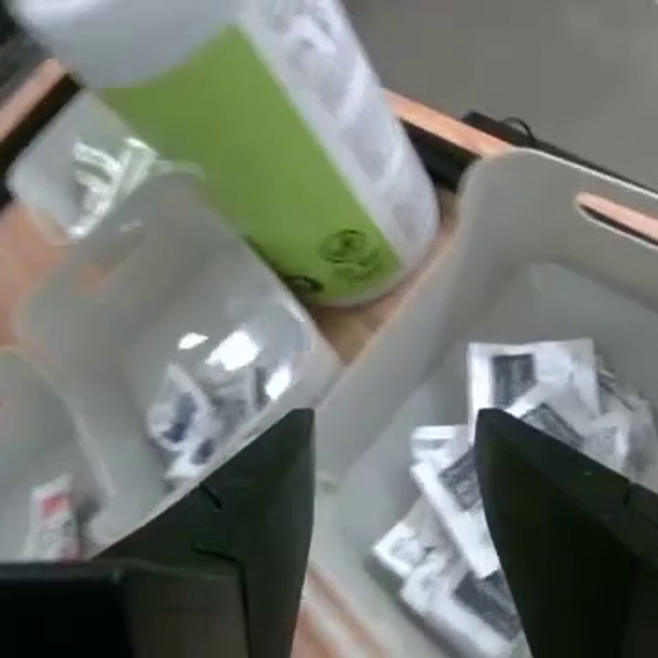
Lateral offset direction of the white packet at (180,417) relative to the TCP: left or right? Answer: left
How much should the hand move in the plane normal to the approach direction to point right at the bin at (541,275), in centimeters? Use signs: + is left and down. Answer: (-9, 3)
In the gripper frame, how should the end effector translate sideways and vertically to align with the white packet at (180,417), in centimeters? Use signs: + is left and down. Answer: (11, 12)
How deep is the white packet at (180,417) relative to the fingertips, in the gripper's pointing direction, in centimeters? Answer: 22
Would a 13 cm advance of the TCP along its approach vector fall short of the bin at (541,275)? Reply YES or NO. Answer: YES
